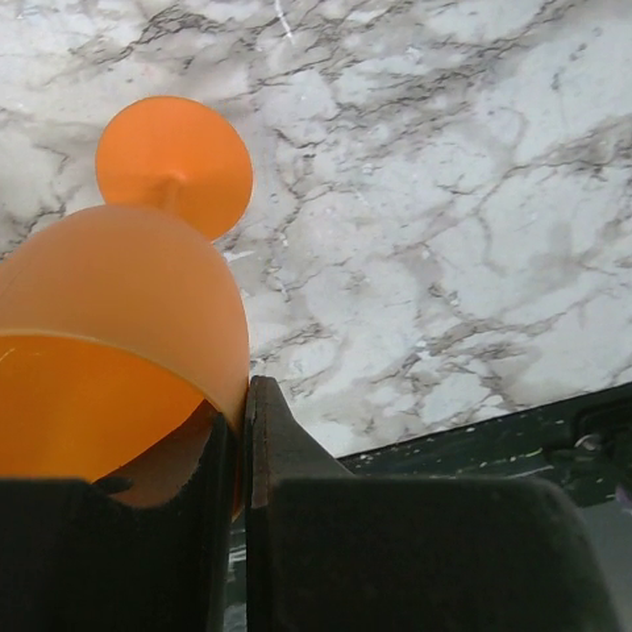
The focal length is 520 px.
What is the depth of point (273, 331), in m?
0.35
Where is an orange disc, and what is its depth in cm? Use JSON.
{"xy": [170, 157], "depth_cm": 23.7}
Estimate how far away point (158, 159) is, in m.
0.24
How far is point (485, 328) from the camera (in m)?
0.38
